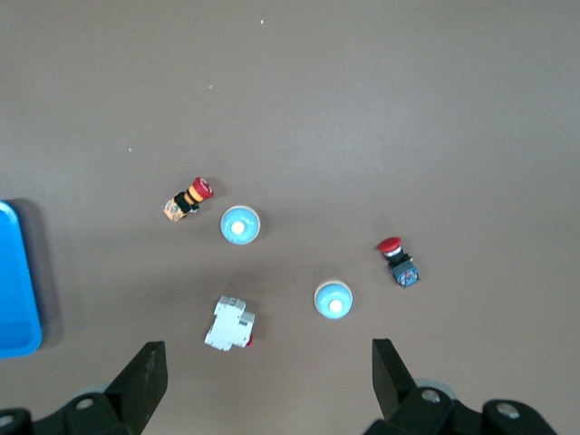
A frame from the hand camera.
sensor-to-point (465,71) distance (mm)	548
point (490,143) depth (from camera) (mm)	562
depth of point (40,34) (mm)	548
